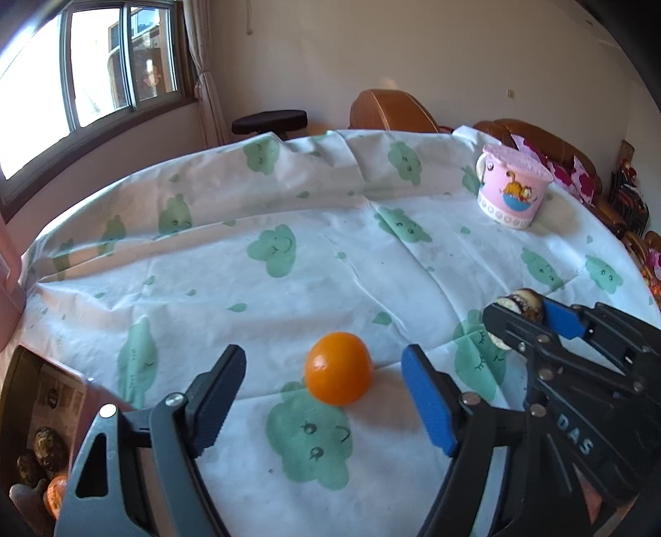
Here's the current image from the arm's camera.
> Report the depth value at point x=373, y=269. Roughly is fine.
19 centimetres
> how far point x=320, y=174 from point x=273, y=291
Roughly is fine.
15 centimetres
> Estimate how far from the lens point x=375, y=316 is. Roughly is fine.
17 centimetres
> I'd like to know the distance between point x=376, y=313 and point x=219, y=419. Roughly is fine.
12 centimetres
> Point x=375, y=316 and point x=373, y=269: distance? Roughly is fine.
4 centimetres
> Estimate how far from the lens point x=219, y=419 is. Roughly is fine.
8 centimetres
